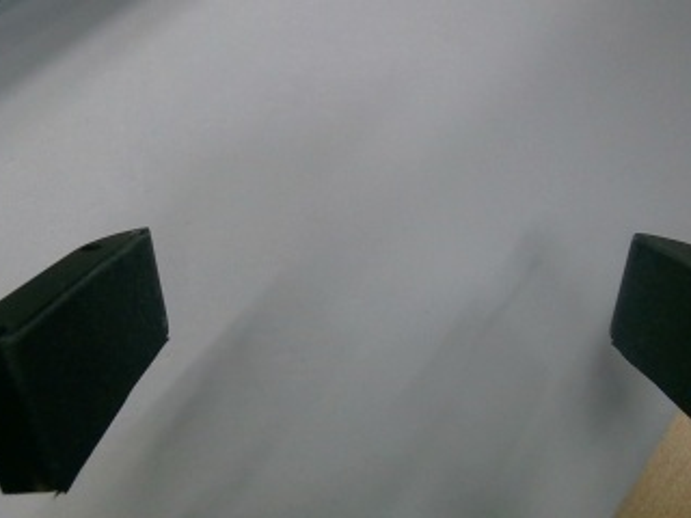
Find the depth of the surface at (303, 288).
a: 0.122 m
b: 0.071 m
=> a
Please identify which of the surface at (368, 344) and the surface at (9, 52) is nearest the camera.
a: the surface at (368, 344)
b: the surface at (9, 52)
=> a
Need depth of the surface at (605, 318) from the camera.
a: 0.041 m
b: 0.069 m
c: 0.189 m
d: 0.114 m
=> d
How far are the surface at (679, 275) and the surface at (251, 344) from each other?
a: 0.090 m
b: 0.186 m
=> a
